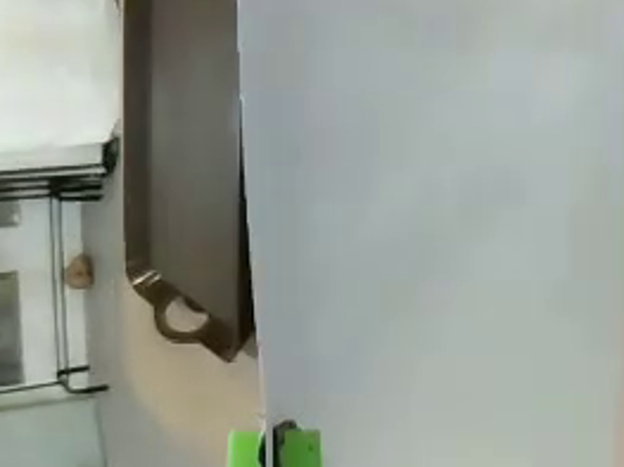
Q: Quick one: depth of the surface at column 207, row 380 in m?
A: Around 0.81m.
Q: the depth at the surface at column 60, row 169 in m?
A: Around 4.06m.
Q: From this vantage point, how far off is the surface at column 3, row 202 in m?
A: Around 4.18m.
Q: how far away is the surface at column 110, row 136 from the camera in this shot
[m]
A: Around 3.94m.
